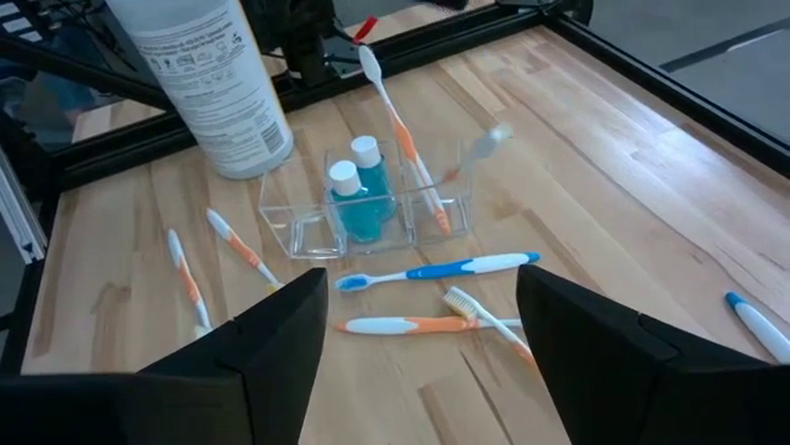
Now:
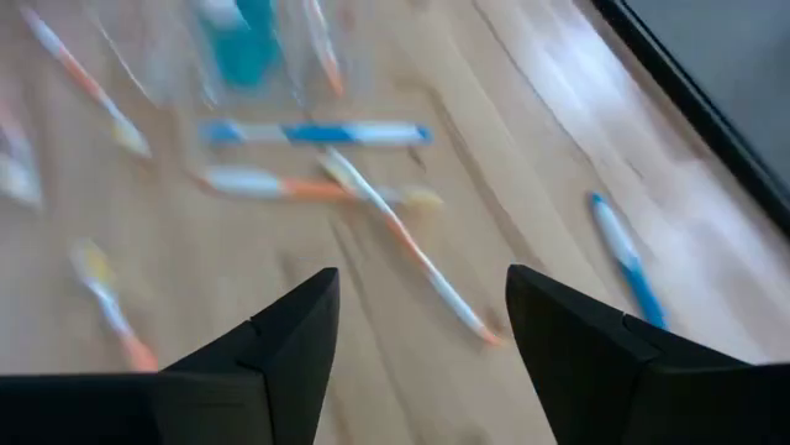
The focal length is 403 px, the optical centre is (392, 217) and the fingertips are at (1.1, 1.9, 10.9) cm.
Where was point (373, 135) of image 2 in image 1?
[485, 265]
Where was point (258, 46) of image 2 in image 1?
[377, 206]
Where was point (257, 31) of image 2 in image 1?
[374, 192]
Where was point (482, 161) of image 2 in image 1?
[595, 274]
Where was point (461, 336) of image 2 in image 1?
out of view
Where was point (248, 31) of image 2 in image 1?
[366, 193]
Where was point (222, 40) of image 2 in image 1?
[347, 205]
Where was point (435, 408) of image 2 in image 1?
out of view
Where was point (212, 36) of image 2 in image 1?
[338, 204]
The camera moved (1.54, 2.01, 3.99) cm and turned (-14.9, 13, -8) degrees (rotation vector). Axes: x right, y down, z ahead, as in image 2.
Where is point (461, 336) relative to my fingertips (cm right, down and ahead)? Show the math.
Same point in image 1: out of view, so can't triangulate
Depth by eye: about 27.5 cm
Right of the camera = (x - centre x) * depth / focal length = (461 - 392) * 27.5 / 403 = 4.7 cm
Down from the camera = (y - centre y) * depth / focal length = (336 - 217) * 27.5 / 403 = 8.1 cm
Offset = (right, down, depth) - fingertips = (4.7, 8.1, 27.5) - (1.1, 1.9, 10.9) = (3.6, 6.2, 16.6) cm
Between the fingers? no
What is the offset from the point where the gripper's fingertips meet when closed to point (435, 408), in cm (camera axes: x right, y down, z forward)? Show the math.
Same point in image 1: out of view, so can't triangulate
Depth by eye: about 25.4 cm
Right of the camera = (x - centre x) * depth / focal length = (435 - 392) * 25.4 / 403 = 2.7 cm
Down from the camera = (y - centre y) * depth / focal length = (408 - 217) * 25.4 / 403 = 12.0 cm
Offset = (right, down, depth) - fingertips = (2.7, 12.0, 25.4) - (1.1, 1.9, 10.9) = (1.6, 10.1, 14.5) cm
Between the fingers? no
